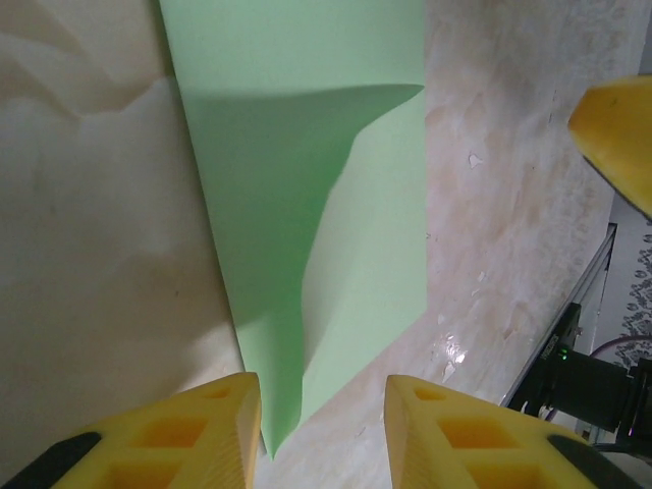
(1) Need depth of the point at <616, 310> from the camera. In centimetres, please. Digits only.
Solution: 63.7
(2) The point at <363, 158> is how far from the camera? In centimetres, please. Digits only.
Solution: 12.9
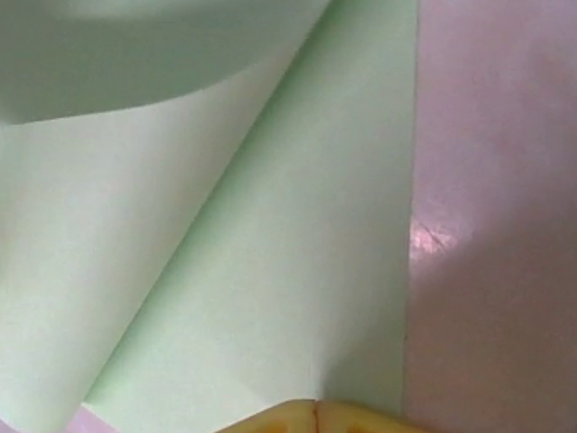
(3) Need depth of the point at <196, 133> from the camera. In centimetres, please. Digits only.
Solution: 8.6
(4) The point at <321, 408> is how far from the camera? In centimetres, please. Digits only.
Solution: 8.8
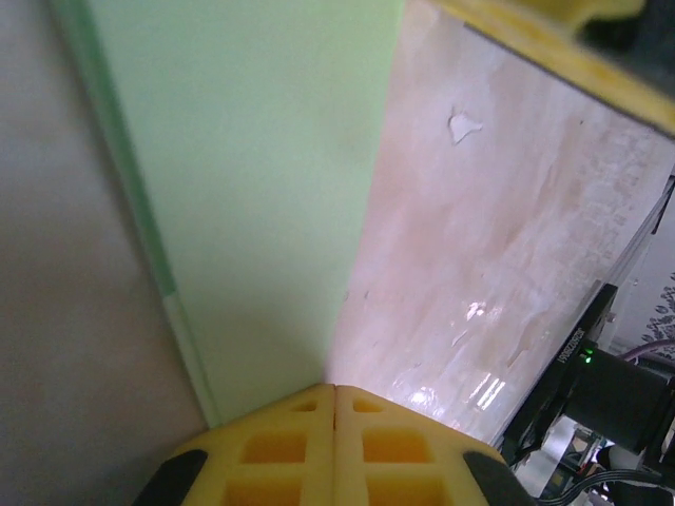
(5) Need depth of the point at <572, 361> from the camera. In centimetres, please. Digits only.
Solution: 32.2
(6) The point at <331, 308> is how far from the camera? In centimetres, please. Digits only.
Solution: 8.4
